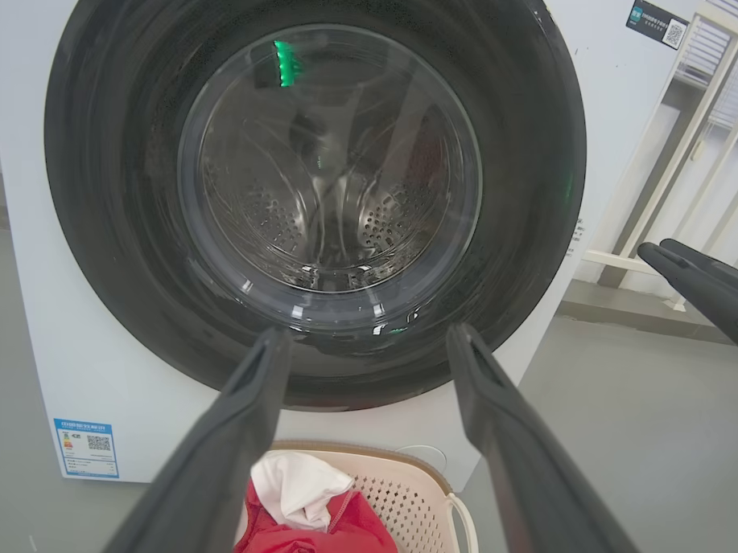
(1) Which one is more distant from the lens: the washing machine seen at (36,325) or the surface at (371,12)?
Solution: The more distant is the washing machine seen at (36,325).
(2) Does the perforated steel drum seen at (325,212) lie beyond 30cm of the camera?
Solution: yes
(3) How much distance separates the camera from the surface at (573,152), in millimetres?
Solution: 369mm or so.
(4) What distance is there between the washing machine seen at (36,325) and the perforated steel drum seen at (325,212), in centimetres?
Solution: About 34.8cm apart.
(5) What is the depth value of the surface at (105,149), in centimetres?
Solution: That's 34.3cm.
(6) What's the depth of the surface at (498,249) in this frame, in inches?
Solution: It's about 16.8in away.
